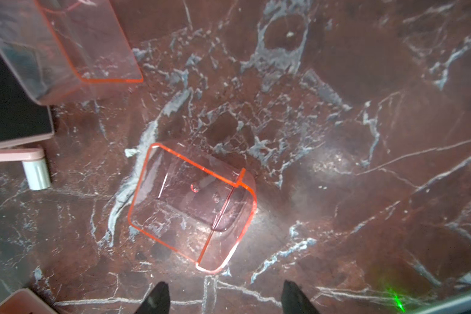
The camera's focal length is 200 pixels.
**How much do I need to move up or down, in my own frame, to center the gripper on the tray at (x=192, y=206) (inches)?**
up 0.3 in

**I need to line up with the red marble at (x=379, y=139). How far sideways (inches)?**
right 3.4 in

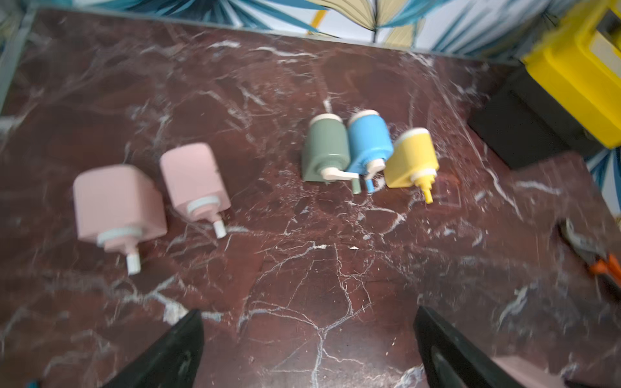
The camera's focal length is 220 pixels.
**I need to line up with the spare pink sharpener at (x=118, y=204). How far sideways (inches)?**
left 7.5 in

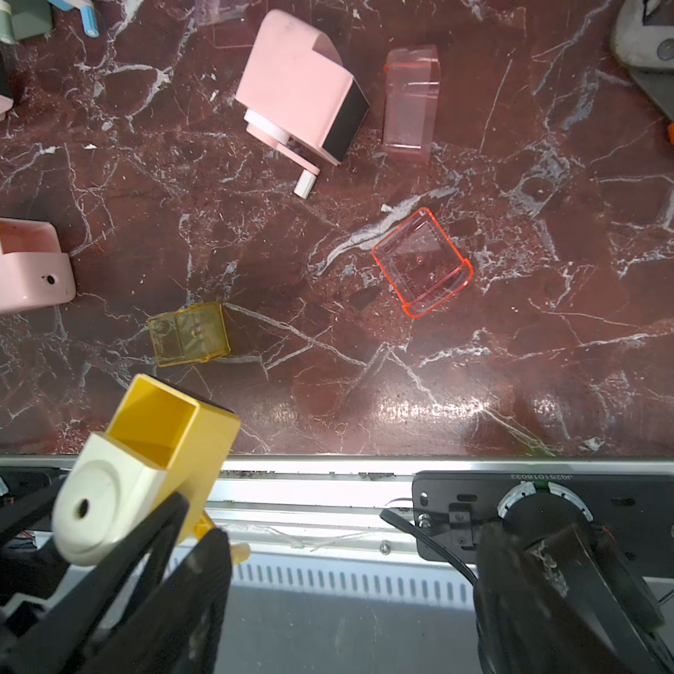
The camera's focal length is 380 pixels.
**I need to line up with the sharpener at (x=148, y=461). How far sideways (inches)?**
left 4.0 in

